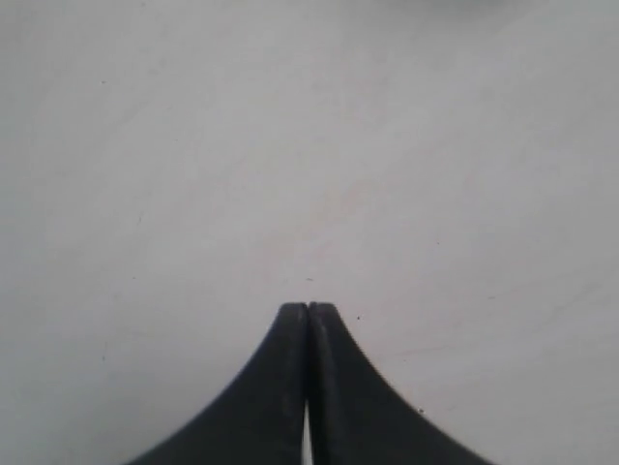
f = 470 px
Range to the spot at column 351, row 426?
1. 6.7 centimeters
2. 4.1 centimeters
1
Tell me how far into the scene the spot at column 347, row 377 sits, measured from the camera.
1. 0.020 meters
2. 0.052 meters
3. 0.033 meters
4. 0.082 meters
4
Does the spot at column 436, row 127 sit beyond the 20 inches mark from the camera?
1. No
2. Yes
1
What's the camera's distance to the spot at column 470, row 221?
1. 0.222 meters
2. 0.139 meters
1
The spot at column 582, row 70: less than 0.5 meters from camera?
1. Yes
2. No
1
